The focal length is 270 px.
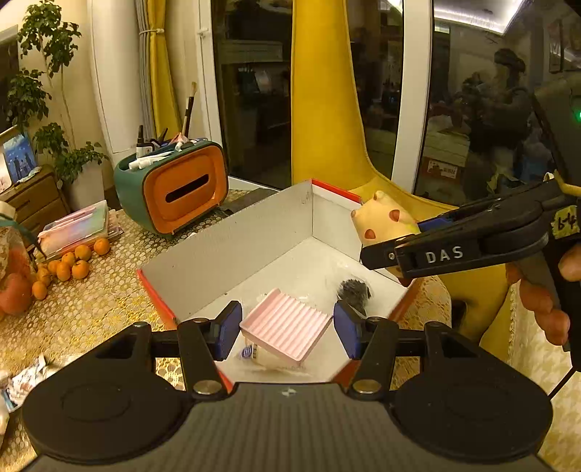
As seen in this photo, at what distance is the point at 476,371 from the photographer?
0.06m

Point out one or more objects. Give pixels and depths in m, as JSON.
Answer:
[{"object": "toy", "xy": [381, 222], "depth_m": 0.201}, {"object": "pink ribbed soap dish", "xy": [291, 323], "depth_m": 0.149}]

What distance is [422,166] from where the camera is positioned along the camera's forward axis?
1.05 m

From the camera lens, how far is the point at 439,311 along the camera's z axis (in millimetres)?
327

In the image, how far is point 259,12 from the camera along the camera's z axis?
4.559ft

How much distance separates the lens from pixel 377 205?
0.21m

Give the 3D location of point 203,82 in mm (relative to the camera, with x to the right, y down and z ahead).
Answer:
(-474, -899, 1293)

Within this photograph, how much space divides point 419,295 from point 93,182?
1.72m

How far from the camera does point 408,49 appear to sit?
68.1 centimetres

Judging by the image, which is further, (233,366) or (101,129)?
(101,129)

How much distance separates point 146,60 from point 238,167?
3.027 ft

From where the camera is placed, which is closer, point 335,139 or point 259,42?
point 335,139

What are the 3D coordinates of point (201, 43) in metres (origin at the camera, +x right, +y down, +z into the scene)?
(-0.470, -1.084, 1.145)

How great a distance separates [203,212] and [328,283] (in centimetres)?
27.6

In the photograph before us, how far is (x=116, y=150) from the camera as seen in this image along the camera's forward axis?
1343 millimetres

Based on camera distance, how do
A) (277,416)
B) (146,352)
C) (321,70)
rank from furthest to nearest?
(321,70) → (146,352) → (277,416)

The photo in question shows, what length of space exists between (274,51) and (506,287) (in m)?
2.00

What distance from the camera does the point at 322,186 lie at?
1.280 ft
